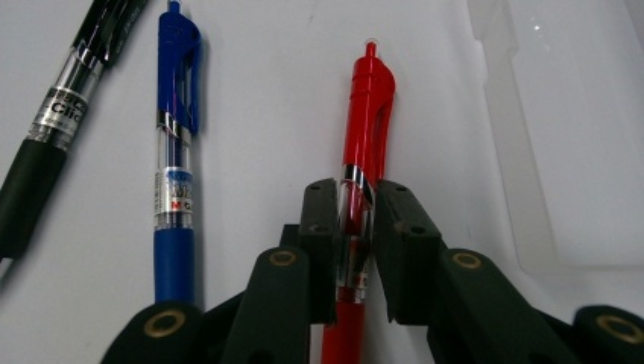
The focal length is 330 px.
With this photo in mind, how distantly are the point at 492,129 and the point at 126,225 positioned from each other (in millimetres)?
137

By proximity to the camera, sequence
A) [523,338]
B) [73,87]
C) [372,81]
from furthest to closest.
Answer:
[73,87]
[372,81]
[523,338]

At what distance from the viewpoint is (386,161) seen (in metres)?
0.118

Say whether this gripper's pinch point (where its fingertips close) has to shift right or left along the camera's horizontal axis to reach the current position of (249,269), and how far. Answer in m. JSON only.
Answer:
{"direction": "left", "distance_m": 0.032}

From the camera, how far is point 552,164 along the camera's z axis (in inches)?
4.75

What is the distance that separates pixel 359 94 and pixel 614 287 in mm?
105

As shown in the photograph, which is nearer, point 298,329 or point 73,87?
point 298,329

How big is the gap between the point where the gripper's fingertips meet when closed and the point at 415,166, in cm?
2.9

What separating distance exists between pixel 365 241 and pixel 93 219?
94mm

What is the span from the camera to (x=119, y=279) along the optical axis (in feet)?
0.354

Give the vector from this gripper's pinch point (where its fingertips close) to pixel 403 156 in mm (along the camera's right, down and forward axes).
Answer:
(21, -16, 9)

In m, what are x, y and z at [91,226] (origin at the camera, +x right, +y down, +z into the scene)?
(-0.079, 0.016, 0.113)

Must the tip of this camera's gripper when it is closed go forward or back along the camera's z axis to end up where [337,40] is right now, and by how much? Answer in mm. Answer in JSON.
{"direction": "forward", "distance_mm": 24}

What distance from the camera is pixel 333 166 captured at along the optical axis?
12.0 centimetres

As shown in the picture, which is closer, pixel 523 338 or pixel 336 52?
pixel 523 338

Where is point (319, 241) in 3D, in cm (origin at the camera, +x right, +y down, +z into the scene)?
(0.0, 1.3, 7.0)

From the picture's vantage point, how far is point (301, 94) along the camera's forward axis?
129mm

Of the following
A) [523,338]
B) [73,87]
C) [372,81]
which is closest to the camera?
[523,338]

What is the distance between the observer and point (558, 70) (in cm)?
13.3

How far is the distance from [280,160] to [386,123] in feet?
0.132

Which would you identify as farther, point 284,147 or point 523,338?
point 284,147

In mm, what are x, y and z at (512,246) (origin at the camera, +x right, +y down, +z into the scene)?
(65, 22, 112)

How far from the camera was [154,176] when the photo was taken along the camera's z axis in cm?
11.9

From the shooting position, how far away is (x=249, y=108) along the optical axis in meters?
0.127

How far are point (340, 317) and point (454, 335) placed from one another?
2.9 centimetres

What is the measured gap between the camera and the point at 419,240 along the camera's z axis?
6.8cm

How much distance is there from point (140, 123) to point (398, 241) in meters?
0.107
